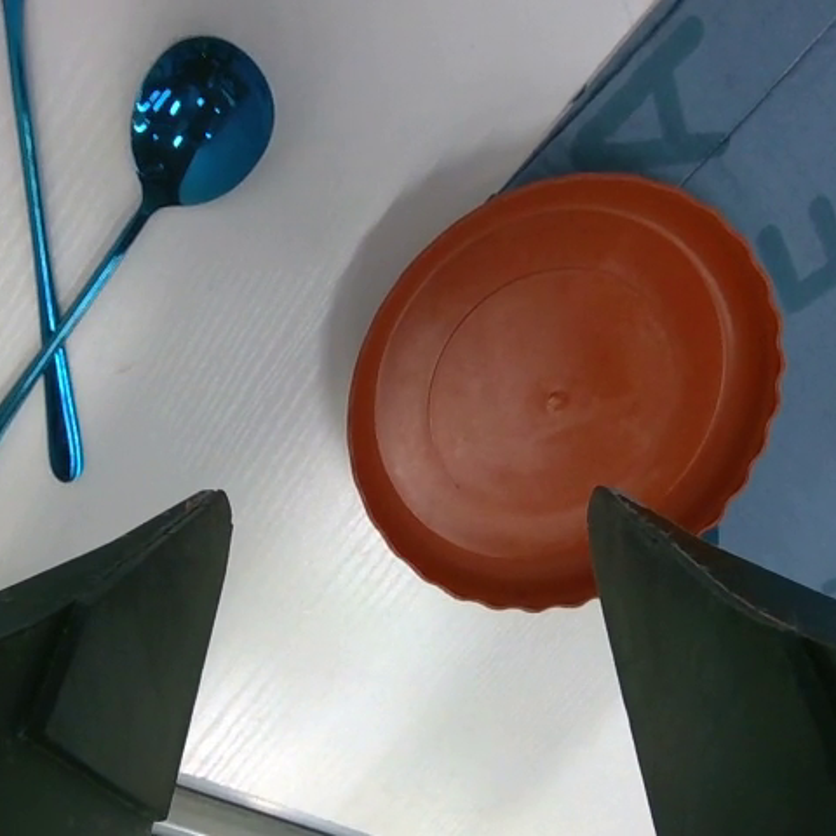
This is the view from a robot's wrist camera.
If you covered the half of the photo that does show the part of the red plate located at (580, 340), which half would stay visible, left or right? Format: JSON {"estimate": "left"}
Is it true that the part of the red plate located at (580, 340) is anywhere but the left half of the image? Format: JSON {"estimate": "yes"}
